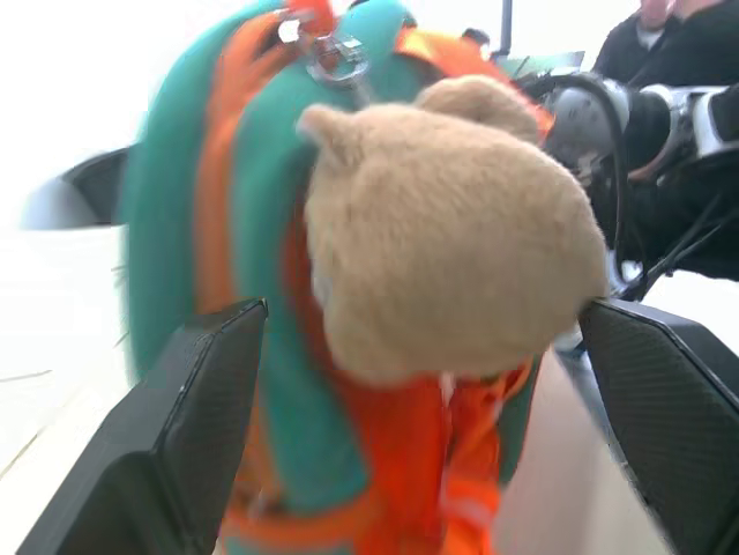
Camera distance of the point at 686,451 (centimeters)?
6.7 cm

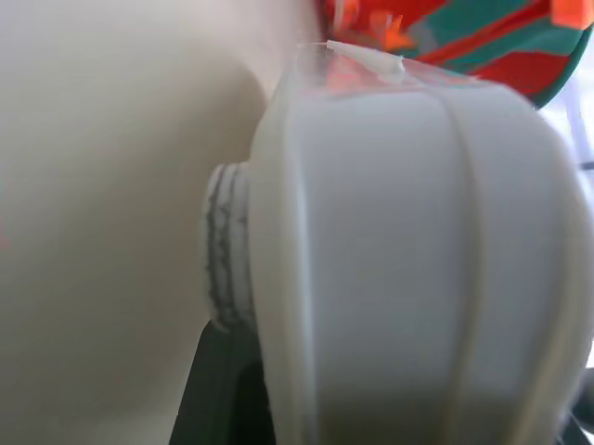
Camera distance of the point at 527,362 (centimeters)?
5.7 cm

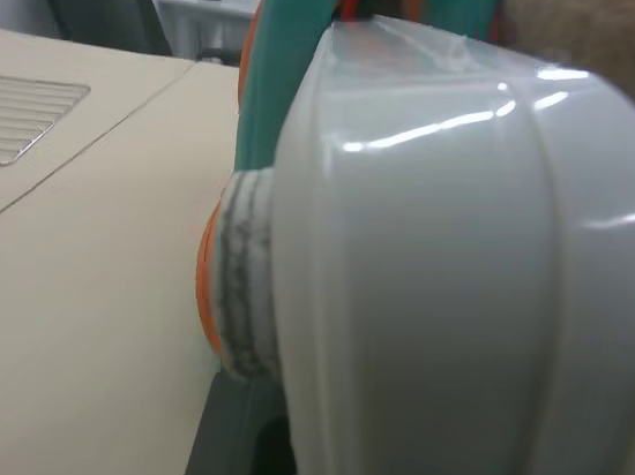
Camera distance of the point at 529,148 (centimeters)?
6.3 cm

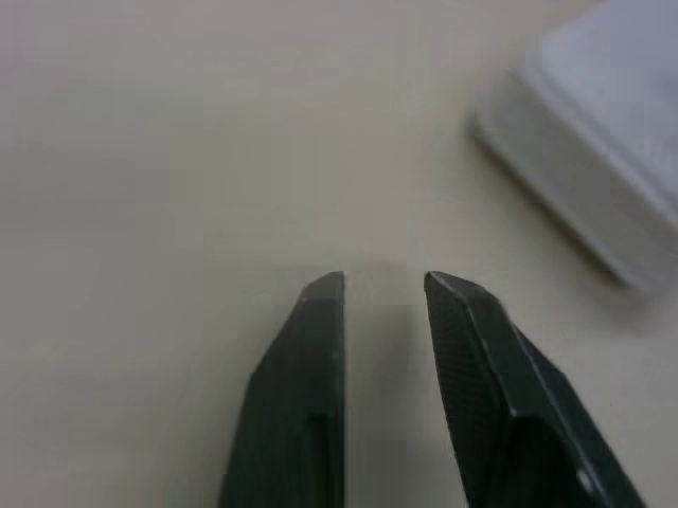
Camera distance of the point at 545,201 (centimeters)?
12.2 cm

